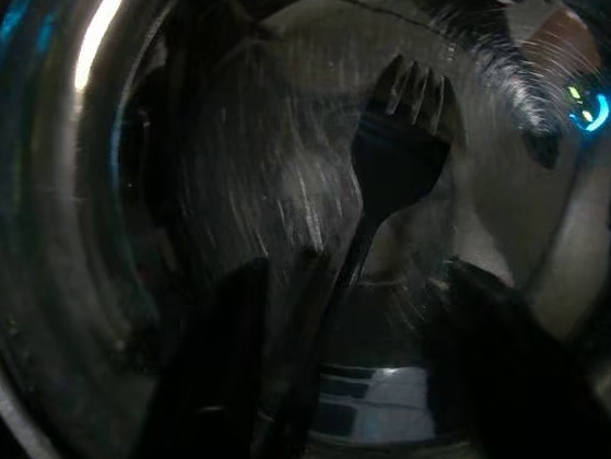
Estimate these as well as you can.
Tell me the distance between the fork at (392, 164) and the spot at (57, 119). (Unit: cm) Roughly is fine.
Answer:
Around 8 cm.
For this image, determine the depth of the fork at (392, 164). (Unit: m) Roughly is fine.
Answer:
Around 0.11 m.
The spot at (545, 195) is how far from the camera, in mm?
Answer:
Around 117 mm.
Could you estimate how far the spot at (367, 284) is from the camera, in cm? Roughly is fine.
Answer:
Around 12 cm.
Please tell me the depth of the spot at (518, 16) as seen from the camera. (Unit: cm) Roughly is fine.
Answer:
Around 11 cm.
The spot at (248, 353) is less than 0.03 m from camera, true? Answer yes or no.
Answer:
No.
